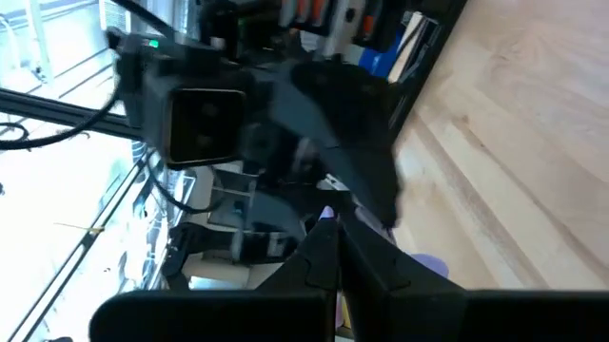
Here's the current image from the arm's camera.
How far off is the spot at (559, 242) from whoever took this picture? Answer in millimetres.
273
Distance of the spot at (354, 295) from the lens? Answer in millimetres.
82
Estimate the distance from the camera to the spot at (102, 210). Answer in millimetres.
3870
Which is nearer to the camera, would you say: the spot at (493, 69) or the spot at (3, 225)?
spot at (493, 69)
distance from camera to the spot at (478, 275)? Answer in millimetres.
354
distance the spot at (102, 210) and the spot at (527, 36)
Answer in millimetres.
4560
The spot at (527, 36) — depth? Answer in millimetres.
354
